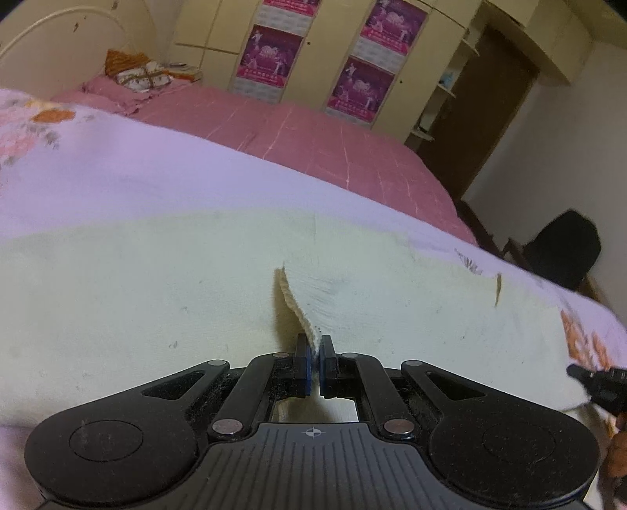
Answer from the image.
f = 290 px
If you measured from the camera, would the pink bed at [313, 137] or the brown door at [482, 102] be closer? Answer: pink bed
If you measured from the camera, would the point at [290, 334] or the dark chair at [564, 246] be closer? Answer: point at [290, 334]
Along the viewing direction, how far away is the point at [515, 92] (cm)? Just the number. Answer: 215.3
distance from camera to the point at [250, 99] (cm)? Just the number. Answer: 145.7
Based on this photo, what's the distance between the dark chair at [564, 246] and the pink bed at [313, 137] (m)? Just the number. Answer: 2.048
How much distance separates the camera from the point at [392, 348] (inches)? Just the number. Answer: 6.8
